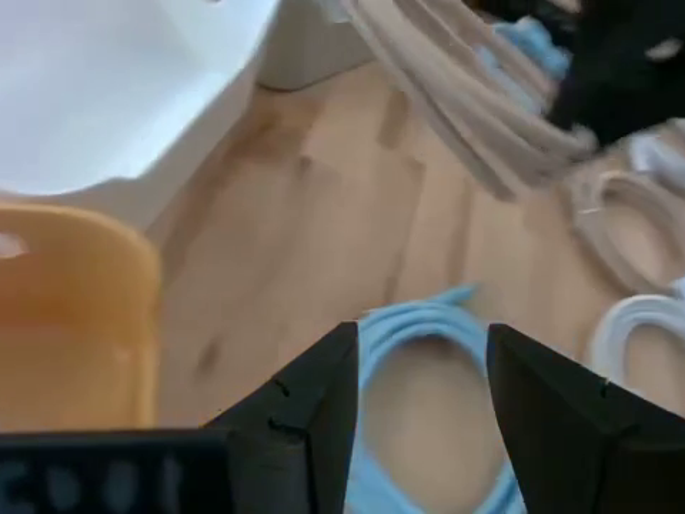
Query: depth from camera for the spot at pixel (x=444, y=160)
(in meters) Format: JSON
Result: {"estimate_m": 0.363}
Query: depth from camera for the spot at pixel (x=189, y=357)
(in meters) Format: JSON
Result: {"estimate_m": 0.236}
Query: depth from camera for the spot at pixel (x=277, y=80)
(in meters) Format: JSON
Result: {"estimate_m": 0.343}
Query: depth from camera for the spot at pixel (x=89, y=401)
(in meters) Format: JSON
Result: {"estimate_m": 0.214}
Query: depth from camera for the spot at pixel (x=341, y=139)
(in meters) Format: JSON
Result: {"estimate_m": 0.344}
